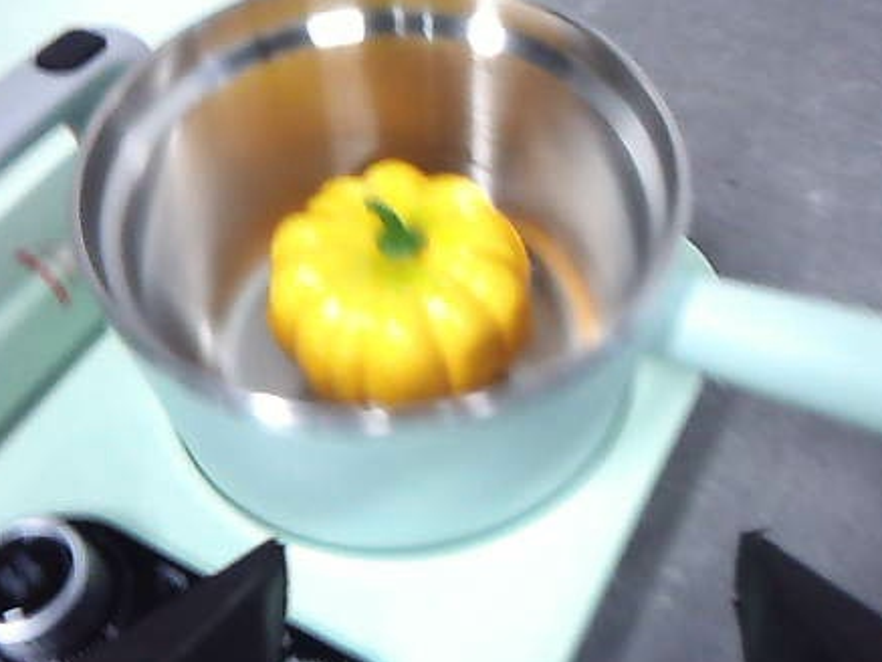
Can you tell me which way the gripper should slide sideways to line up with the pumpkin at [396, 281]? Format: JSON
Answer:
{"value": "left"}
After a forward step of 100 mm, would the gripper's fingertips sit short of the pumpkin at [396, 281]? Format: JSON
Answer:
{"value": true}
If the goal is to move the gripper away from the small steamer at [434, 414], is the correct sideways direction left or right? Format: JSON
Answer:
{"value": "right"}
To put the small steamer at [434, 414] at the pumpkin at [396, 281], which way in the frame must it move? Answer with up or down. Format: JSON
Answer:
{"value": "up"}
